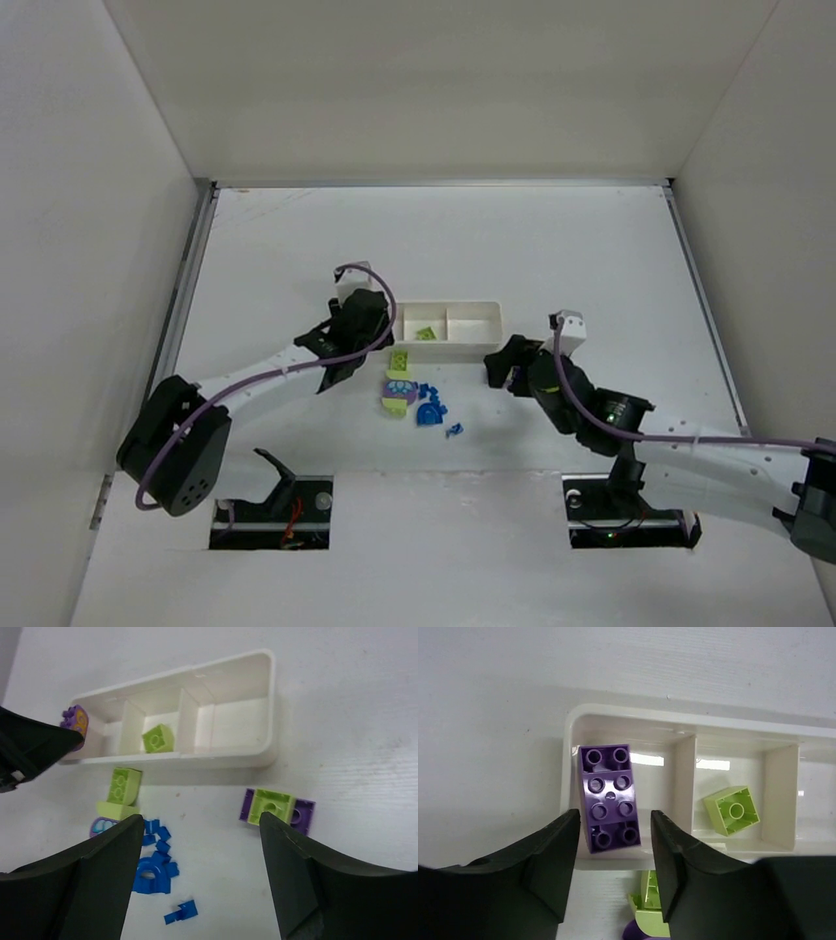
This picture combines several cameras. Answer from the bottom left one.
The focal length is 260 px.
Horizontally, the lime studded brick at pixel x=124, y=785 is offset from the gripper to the left.
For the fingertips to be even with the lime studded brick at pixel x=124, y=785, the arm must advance 131 mm.
